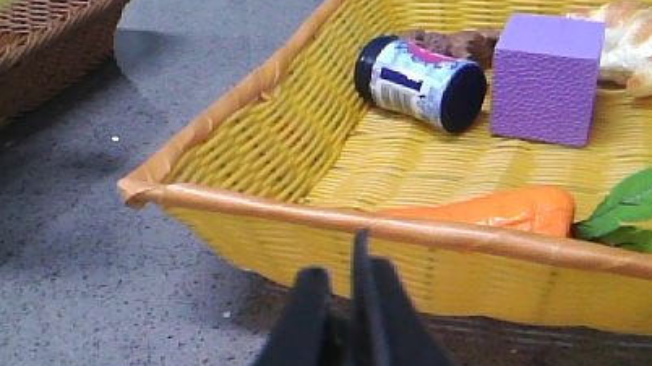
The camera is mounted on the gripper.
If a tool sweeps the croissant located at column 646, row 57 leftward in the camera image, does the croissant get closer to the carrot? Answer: Yes.
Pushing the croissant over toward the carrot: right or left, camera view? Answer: Left.
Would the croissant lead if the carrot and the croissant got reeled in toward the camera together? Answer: No.
